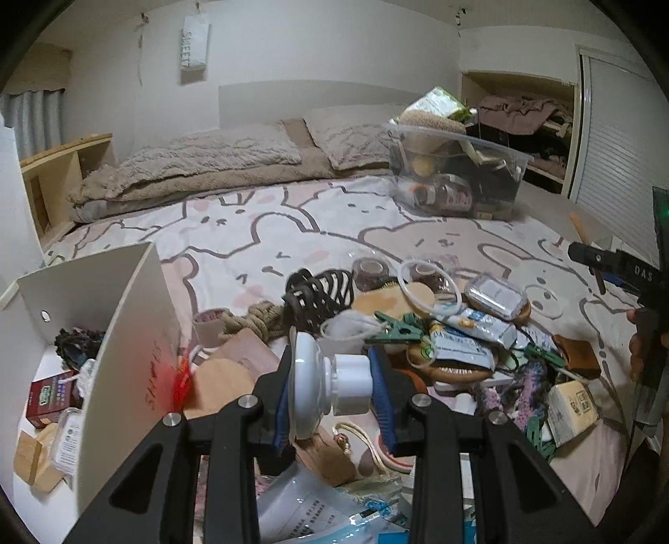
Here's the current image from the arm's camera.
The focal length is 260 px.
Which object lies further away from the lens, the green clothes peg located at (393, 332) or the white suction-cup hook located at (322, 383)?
The green clothes peg.
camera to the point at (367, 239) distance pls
Approx. 44 centimetres.
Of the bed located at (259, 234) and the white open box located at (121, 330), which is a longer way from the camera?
The bed.
